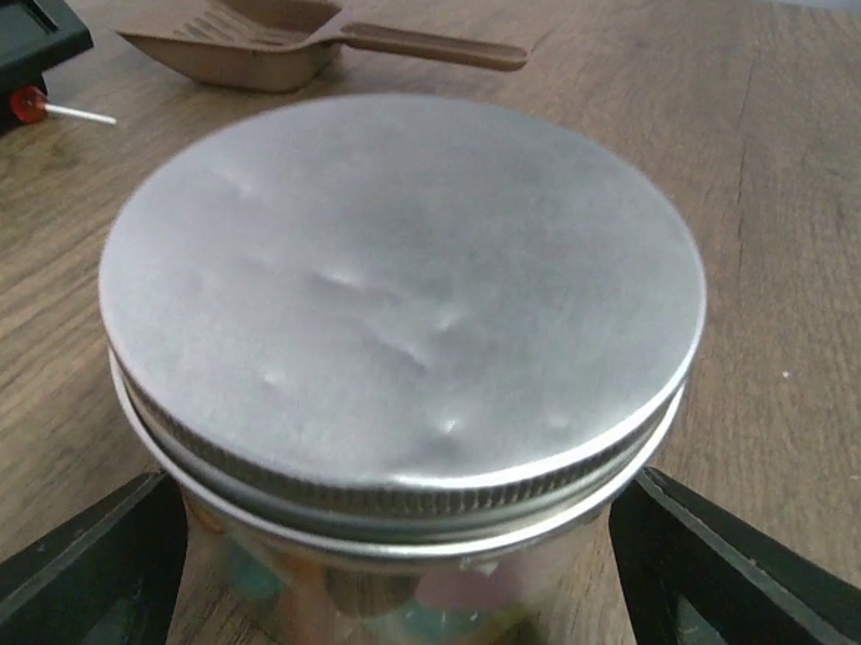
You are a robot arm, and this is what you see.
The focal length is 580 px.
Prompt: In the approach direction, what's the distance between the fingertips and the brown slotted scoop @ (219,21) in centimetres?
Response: Roughly 28.8 centimetres ahead of the tips.

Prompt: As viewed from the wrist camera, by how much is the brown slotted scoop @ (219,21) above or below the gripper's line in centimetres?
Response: 7.6 centimetres up in the wrist view.

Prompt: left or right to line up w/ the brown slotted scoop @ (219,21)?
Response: Going by the photo, left.

